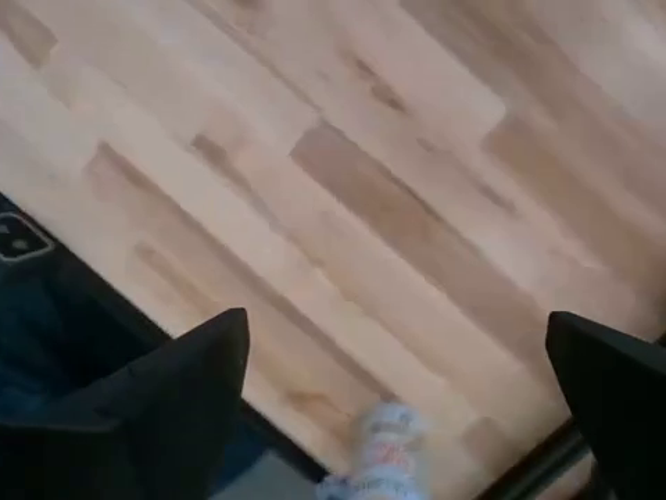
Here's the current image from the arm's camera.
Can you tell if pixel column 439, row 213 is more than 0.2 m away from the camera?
Yep
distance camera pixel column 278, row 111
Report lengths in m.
Somewhere near 0.340 m.
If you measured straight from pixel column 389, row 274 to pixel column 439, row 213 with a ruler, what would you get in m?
They're about 0.061 m apart.
